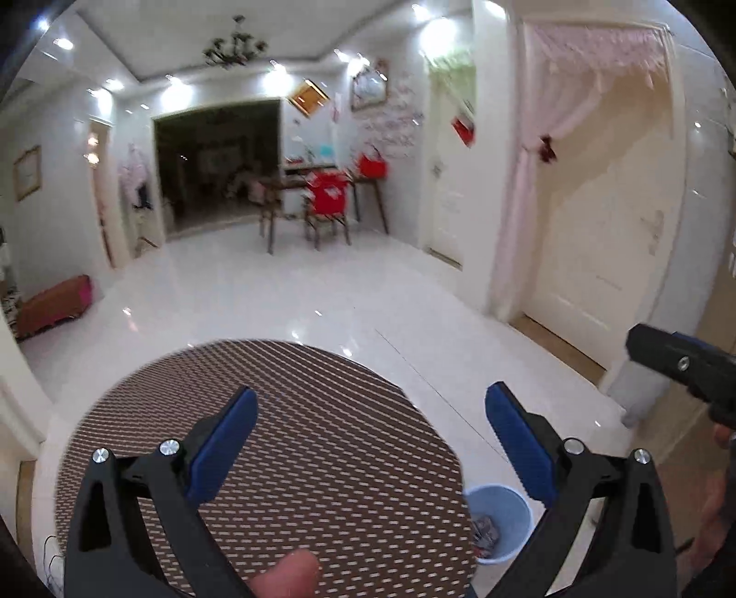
At which pixel can you see a cream door, and how far away, in feet? (598, 230), 3.9 ft
Find the brown dotted cloth. Give the pixel, then the depth in feet. (299, 436), 1.0 ft
distance the spot at pixel (502, 110) and the light-blue bin at (500, 520) 6.2 ft
